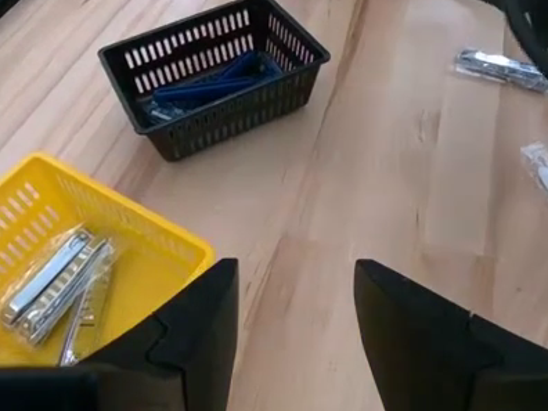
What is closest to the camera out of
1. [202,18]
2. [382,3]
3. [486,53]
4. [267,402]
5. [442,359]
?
[442,359]

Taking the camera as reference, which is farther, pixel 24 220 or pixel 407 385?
pixel 24 220

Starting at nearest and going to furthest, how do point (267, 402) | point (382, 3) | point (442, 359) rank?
point (442, 359)
point (267, 402)
point (382, 3)

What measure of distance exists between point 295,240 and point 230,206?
5.5 centimetres

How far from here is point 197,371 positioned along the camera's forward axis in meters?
0.066

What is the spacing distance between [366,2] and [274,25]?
136mm

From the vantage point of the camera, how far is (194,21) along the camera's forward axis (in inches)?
14.82

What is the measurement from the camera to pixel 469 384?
59 millimetres

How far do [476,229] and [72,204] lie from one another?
0.278m

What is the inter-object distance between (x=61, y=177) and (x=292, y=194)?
6.27 inches

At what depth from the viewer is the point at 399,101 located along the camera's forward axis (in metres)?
0.382

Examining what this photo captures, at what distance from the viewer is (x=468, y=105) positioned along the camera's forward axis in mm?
375

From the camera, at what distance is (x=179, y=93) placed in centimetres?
36.3

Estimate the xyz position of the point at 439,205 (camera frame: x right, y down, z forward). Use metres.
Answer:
(0.117, 0.000, 0.321)

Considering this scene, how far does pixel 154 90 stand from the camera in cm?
39.6

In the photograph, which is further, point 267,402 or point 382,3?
point 382,3

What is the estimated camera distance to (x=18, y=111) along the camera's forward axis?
0.398 m

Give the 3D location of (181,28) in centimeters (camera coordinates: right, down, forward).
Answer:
(-7.8, -15.0, 37.5)

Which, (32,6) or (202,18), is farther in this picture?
(32,6)

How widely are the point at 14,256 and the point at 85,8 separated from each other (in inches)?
12.60

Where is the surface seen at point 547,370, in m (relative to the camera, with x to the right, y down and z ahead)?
(0.035, 0.021, 0.058)

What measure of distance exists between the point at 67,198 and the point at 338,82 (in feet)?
0.803

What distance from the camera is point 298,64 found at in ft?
1.229
